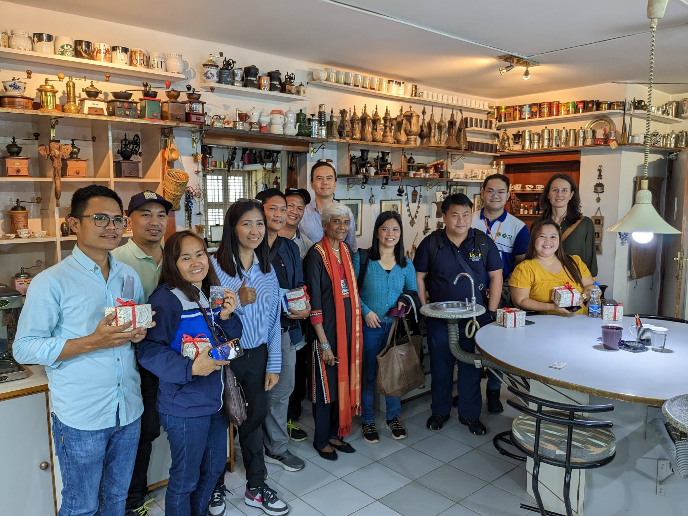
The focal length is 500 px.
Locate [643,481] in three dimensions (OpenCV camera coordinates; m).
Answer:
(1.44, 1.07, 2.39)

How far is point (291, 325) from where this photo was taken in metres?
2.91

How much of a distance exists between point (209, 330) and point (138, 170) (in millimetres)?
2307

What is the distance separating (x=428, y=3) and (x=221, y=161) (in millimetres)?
2380

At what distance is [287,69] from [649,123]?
3.28 m

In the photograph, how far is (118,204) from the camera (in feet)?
6.34

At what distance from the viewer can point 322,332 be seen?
9.78 ft

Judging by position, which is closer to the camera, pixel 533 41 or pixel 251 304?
pixel 251 304

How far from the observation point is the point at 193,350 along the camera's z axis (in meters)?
1.97

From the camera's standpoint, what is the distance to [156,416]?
7.66ft

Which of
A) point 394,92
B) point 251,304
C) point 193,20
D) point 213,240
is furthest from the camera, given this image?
point 394,92

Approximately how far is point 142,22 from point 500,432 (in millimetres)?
4033

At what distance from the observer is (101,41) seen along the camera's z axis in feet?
12.4

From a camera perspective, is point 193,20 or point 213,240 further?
point 213,240

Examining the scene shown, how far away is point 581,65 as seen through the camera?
16.5 ft

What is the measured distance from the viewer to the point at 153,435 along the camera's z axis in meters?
2.36

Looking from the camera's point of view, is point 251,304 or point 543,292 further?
point 543,292

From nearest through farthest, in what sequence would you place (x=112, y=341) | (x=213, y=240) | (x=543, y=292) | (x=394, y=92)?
(x=112, y=341) → (x=543, y=292) → (x=213, y=240) → (x=394, y=92)

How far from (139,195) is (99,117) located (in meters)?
1.36

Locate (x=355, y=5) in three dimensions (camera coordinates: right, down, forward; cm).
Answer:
(8, -170, 336)

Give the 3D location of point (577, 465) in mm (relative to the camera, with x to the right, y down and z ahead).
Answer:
(969, 859, 2070)

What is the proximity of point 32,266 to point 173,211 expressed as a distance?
1081mm

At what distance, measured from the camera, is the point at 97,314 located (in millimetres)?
1877
